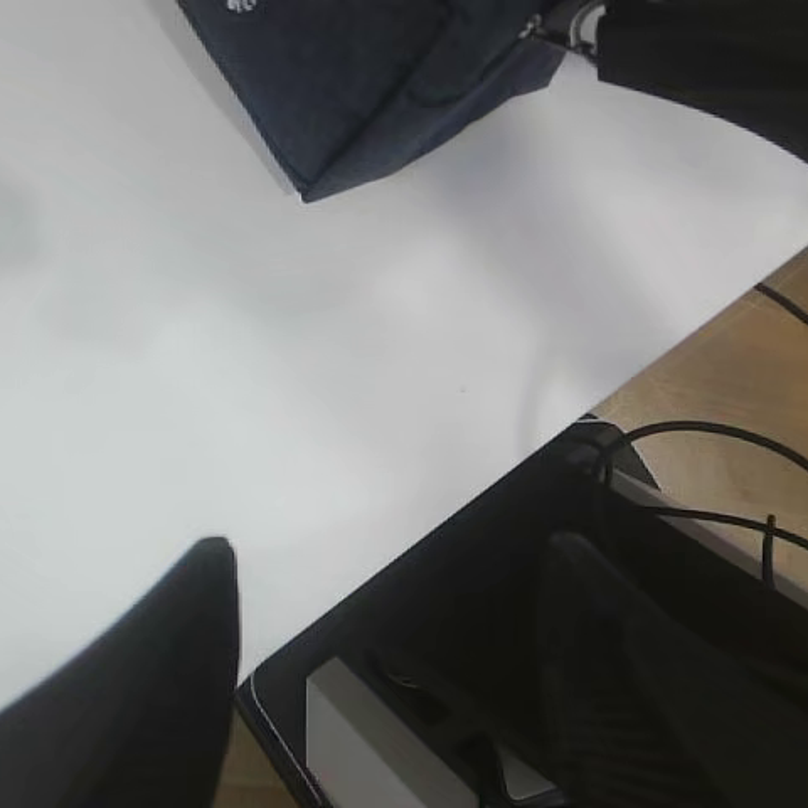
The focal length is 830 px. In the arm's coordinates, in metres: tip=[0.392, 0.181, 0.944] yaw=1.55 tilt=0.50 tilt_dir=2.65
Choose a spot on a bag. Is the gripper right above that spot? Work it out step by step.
Bag: at (350, 88)
Going straight down, the gripper lands at: (260, 510)
Gap right in the picture: about 0.021 m
Gap up in the picture: about 0.138 m
Picture right, in the arm's axes = (cos(yaw), sin(yaw)) = (cos(1.55), sin(1.55)) = (0.021, 1.000)
Picture up, in the arm's axes = (-sin(yaw), cos(yaw)) = (-1.000, 0.021)
Move = gap right * picture right + gap up * picture up = 0.021 * (0.021, 1.000) + 0.138 * (-1.000, 0.021) = (-0.138, 0.024) m
Target = tip + move = (0.392, 0.181) + (-0.138, 0.024) = (0.254, 0.205) m
Distance to move = sqrt((-0.138)^2 + 0.024^2) = 0.140 m
Lined up (within 0.02 m)? 0.140 >= 0.02, so no
